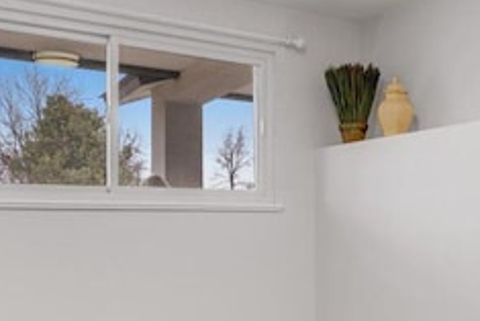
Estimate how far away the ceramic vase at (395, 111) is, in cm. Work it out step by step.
Endpoints: (395, 77), (395, 135)
Physical size ~ 30.4 cm
Size in the image = 135 - 77 = 58 px
Focal length ~ 640 px
Distance = focal length * physical size / size in the image = 640 * 30.4 / 58 = 335.4 cm
